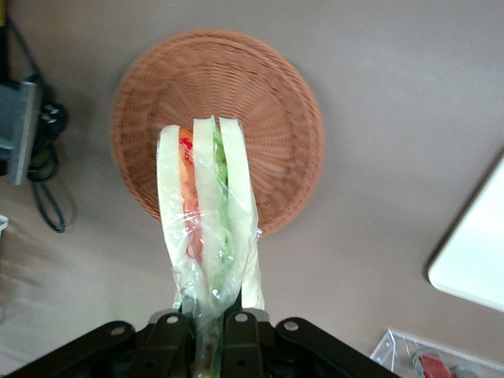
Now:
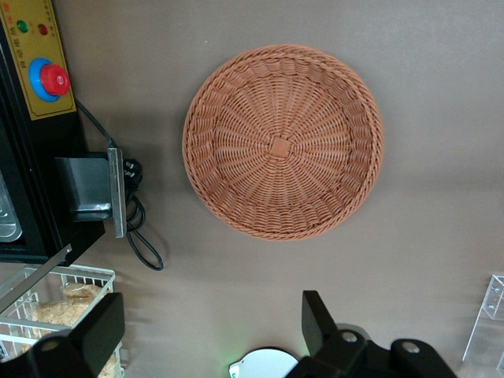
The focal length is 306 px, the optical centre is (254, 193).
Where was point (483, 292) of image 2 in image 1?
[376, 343]
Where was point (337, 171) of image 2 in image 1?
[270, 186]
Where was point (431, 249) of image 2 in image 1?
[340, 290]
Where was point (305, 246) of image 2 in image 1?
hidden
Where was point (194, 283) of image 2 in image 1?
[94, 256]
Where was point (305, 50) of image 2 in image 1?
[267, 49]
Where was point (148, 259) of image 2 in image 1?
[50, 217]
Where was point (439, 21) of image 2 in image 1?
[407, 70]
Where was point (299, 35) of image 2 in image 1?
[270, 34]
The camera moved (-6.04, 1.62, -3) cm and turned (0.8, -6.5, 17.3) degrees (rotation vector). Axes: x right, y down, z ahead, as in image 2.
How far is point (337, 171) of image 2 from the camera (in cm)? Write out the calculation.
Same point in image 1: (270, 186)
Lens distortion: small
Without the rotation = (270, 186) rotated by (-0.8, 6.5, -17.3) degrees = (302, 180)
Parallax in x = 302 - 337 = -35 px
Pixels from centre = 302 - 254 = 48 px
Depth = (focal length * move right - pixels from centre * move ahead) / parallax = (306 * (-6.04) - 48 * (-3)) / (-35) = (-1848.24 - (-144)) / (-35) = -1704.24 / (-35) = 48.7 cm
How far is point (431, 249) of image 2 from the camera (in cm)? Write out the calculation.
Same point in image 1: (340, 290)
Lens distortion: small
Without the rotation = (340, 290) rotated by (-0.8, 6.5, -17.3) degrees = (406, 262)
Parallax in x = 406 - 431 = -25 px
Pixels from centre = 406 - 254 = 152 px
Depth = (focal length * move right - pixels from centre * move ahead) / parallax = (306 * (-6.04) - 152 * (-3)) / (-25) = (-1848.24 - (-456)) / (-25) = -1392.24 / (-25) = 55.7 cm
